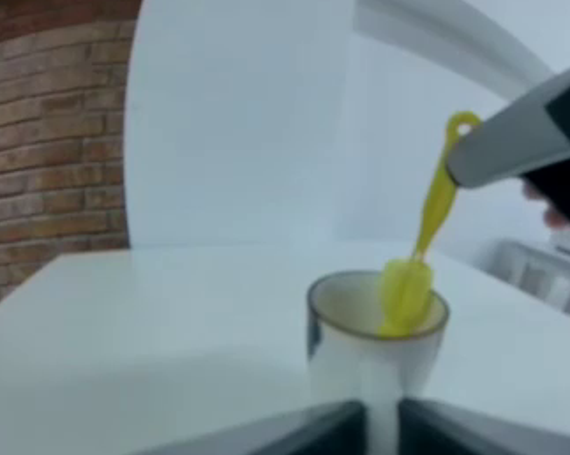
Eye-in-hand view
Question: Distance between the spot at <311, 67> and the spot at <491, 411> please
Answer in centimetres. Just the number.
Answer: 60.7

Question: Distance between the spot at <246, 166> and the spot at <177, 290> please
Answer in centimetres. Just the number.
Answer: 27.0

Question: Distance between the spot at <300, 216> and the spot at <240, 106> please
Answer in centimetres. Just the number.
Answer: 24.2

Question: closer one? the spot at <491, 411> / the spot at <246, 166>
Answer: spot at <491, 411>

